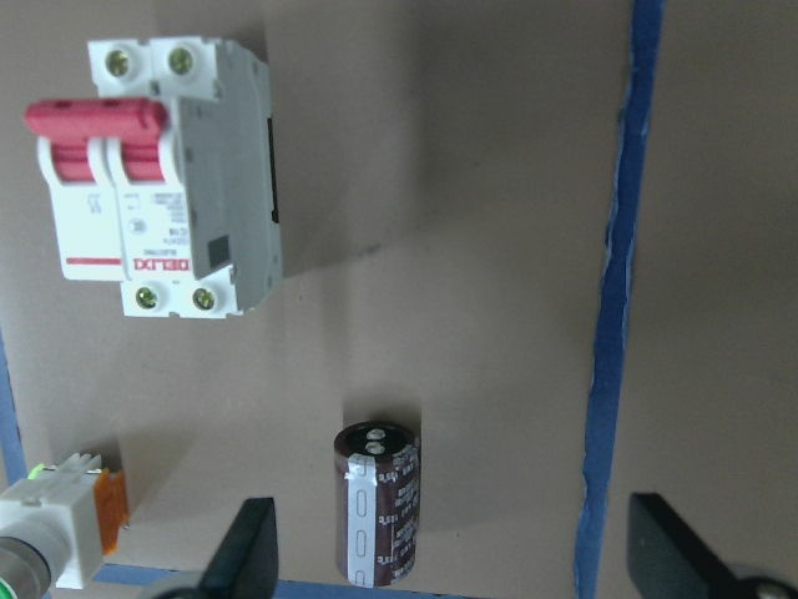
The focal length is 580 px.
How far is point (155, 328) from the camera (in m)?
0.22
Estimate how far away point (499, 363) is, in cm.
20.9
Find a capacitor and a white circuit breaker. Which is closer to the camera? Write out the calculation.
Capacitor: pixel (378, 454), depth: about 19.8 cm
White circuit breaker: pixel (156, 167), depth: about 13.5 cm
Compare the depths: 13.5 < 19.8
Closer: white circuit breaker
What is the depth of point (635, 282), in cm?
19.6
